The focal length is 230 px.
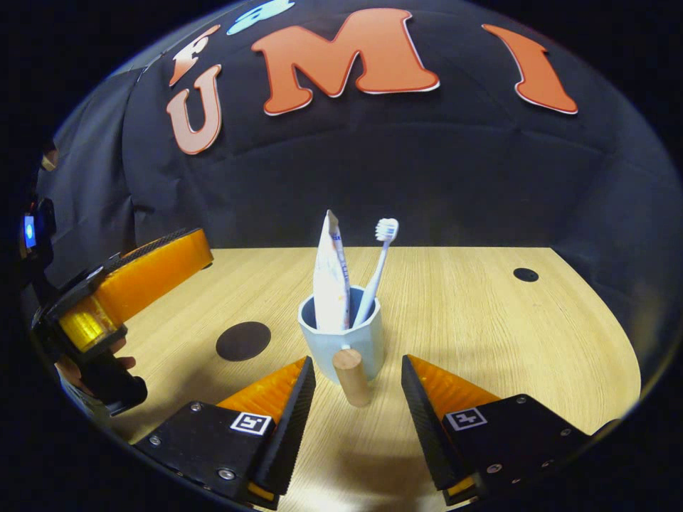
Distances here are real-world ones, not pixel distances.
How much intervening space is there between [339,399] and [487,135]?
0.545 meters

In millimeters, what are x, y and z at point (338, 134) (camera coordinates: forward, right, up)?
(440, -8, 298)

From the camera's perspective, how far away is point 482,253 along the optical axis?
0.435m

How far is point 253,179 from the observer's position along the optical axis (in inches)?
22.14

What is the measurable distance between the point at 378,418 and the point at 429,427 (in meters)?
0.128

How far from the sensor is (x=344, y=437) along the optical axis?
0.143 metres

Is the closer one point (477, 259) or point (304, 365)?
point (304, 365)

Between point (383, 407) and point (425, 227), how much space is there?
16.68 inches

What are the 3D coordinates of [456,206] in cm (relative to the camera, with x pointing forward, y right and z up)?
(44.8, 24.2, 12.5)

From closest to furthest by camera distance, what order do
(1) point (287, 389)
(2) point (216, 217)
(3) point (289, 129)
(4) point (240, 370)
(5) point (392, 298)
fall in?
(1) point (287, 389) < (4) point (240, 370) < (5) point (392, 298) < (3) point (289, 129) < (2) point (216, 217)

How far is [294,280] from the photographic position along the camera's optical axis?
0.452m

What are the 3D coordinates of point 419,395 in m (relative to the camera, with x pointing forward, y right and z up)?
(0.087, 0.037, -0.074)

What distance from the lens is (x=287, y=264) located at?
0.536 m

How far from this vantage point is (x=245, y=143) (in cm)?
50.7

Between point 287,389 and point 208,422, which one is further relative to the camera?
point 287,389

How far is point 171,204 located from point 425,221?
0.766 meters

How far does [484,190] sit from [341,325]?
432mm

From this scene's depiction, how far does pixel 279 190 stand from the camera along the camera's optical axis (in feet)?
1.839

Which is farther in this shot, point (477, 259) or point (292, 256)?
point (292, 256)

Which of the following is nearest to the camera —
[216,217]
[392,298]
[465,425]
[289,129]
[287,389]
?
[465,425]

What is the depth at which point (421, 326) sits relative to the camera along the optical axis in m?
0.275

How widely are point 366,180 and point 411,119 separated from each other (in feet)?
0.596

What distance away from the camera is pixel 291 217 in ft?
1.945
